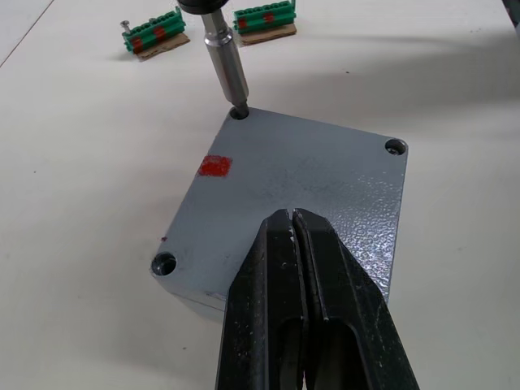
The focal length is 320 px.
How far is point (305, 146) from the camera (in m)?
0.12
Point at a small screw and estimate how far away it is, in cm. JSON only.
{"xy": [125, 23], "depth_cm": 22.7}
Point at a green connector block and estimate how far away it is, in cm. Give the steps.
Location: (143, 36)
Edge pixels: (126, 45), (182, 18)
Span in the image = sqrt((182 - 126)^2 + (45 - 18)^2) = 62 px
Actual span: about 4.8 cm
Distance from the camera = focal length * actual span / span in the image = 320 * 4.8 / 62 = 24.8 cm
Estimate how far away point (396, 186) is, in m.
0.11
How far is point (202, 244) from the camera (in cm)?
10.0
